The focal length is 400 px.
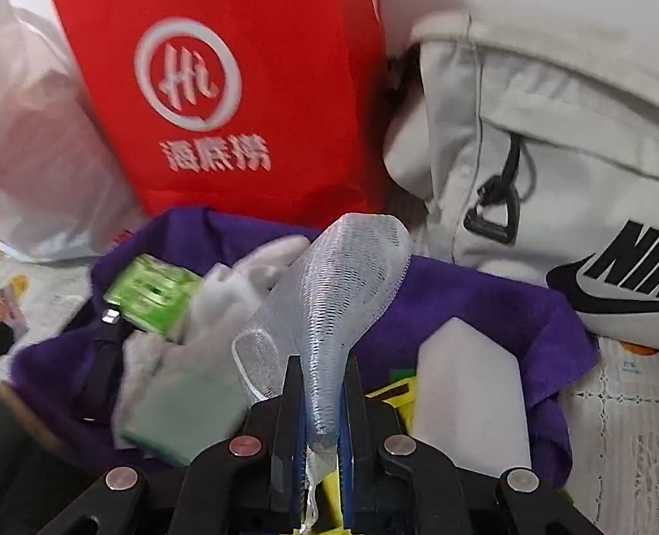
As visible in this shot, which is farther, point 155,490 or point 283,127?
point 283,127

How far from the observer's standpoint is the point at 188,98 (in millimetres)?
251

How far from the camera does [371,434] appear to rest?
8.4cm

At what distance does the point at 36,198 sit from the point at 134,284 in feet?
0.47

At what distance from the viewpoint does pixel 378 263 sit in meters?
0.15

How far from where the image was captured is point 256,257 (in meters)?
0.25

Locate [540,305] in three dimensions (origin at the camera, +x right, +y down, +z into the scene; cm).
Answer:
(13.0, 2.3, 21.9)

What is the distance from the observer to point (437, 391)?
16.1 centimetres

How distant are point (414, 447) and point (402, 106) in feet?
0.81

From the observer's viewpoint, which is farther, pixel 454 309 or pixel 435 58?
pixel 454 309

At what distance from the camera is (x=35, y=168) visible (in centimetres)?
28.0

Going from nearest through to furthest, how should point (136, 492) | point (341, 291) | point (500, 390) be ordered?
point (136, 492) → point (341, 291) → point (500, 390)

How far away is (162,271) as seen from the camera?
11.20 inches

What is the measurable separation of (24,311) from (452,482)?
42.8cm

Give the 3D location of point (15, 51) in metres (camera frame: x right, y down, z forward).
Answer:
(-0.277, -0.192, 0.228)

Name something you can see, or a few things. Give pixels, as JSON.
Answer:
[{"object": "white mesh pouch", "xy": [346, 279]}]

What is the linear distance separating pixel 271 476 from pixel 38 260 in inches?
16.31

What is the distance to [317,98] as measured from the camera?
23.4 centimetres
